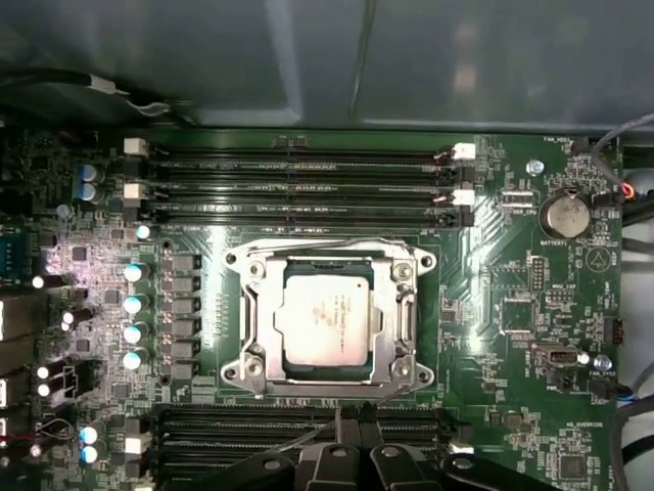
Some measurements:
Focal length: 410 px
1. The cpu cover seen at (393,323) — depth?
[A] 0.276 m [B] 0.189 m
B
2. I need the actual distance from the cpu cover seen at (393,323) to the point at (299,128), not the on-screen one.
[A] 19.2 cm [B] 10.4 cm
B
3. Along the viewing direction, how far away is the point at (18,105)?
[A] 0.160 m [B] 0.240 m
A
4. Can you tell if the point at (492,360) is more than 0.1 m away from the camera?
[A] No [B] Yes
B
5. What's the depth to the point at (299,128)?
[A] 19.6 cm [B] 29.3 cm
A
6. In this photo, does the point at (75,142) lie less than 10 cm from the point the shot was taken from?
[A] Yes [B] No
B
